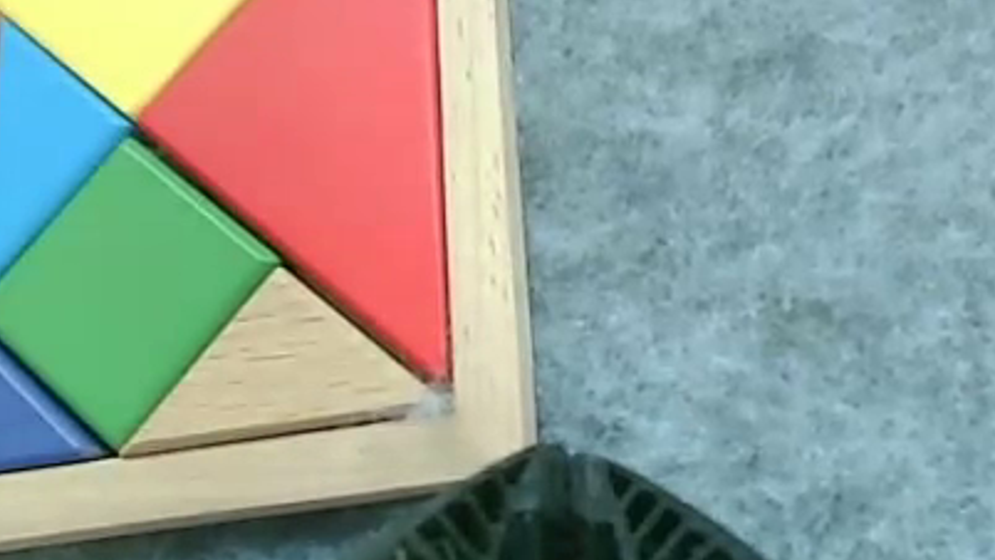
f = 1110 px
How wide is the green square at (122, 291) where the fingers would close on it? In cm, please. 3.4cm
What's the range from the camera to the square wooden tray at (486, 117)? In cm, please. 15.9cm
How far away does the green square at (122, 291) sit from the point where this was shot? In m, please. 0.160m
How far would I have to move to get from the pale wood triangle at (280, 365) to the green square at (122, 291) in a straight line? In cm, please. 2.8cm
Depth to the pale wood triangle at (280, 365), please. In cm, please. 15.2cm
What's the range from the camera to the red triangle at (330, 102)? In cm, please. 16.3cm
